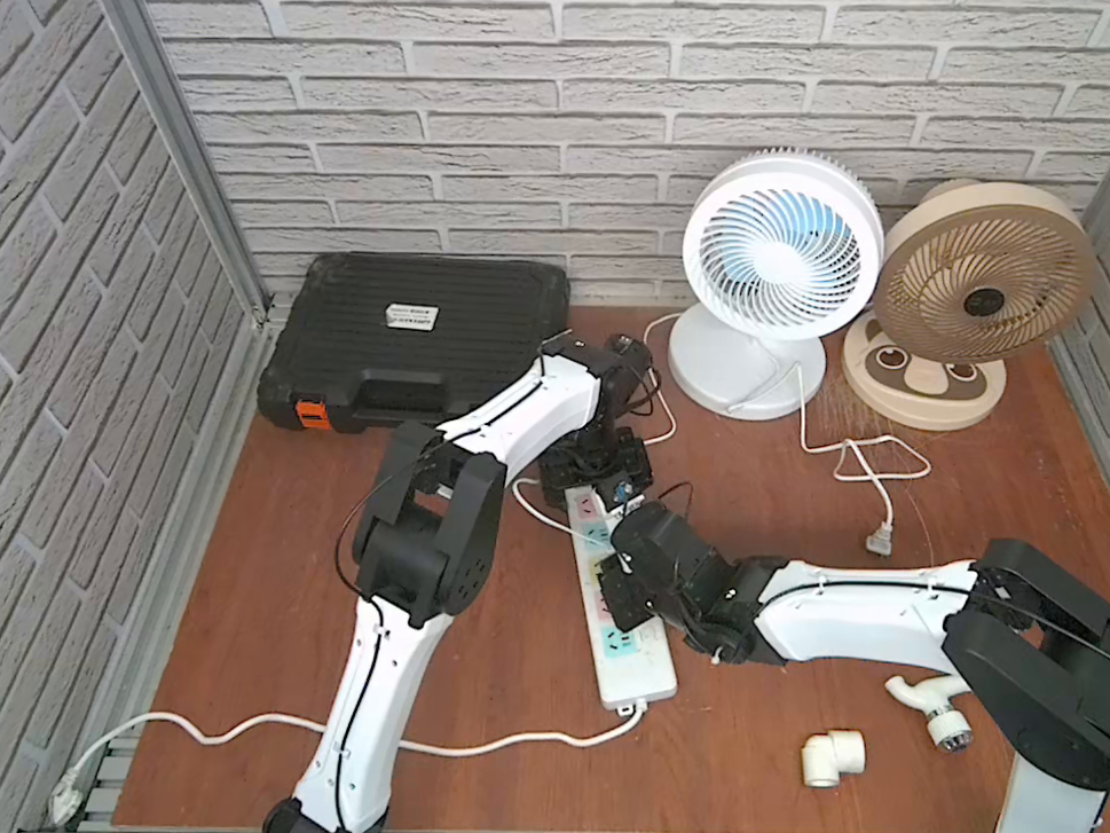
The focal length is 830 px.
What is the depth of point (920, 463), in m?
1.036
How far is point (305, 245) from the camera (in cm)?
118.3
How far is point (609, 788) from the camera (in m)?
0.815
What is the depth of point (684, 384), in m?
1.110
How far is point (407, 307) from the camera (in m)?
1.110
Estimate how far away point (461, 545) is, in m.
0.603
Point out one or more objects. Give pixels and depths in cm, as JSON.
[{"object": "white desk fan", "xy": [784, 248], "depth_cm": 90.4}, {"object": "white pvc elbow fitting", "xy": [827, 756], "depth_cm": 80.9}, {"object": "beige bear desk fan", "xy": [977, 276], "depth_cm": 91.8}, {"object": "black plastic tool case", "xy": [367, 343], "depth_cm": 109.9}]
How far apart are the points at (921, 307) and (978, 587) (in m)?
0.505
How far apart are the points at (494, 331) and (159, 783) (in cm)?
61.0
